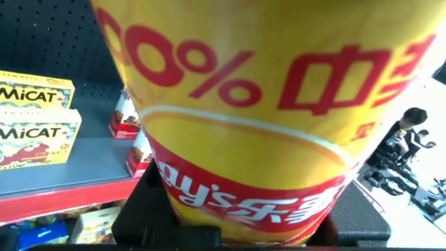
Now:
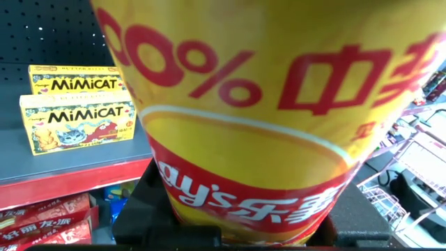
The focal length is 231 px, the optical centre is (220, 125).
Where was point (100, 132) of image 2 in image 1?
[24, 153]
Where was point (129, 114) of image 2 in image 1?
[67, 136]
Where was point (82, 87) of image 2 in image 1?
[8, 97]
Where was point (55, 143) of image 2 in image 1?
out of view
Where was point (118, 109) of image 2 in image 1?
[53, 130]
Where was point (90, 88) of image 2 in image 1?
[20, 99]
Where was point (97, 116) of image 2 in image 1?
[25, 136]
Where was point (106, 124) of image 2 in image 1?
[34, 145]
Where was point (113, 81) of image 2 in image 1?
[51, 94]
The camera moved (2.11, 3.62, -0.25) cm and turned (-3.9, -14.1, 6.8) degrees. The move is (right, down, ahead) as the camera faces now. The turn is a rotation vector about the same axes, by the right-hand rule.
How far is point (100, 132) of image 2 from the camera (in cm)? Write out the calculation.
Same point in image 1: (24, 153)
Lens distortion: small
With the camera's turn undone = (24, 153) rotated by (3.9, 14.1, -6.8) degrees = (110, 151)
Shift in y = 151 - 132 = 19 px
Pixels from centre = 151 - 125 = 26 px
Depth = (focal length · move down - pixels from centre · move ahead) / shift = (231 · 3.62 - 26 · (-0.25)) / 19 = (836.22 - (-6.5)) / 19 = 842.72 / 19 = 44.4 cm
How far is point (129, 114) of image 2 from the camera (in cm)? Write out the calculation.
Same point in image 1: (67, 136)
Lens distortion: small
With the camera's turn undone = (67, 136) rotated by (3.9, 14.1, -6.8) degrees = (140, 133)
Shift in y = 133 - 114 = 19 px
Pixels from centre = 133 - 125 = 8 px
Depth = (focal length · move down - pixels from centre · move ahead) / shift = (231 · 3.62 - 8 · (-0.25)) / 19 = (836.22 - (-2)) / 19 = 838.22 / 19 = 44.1 cm
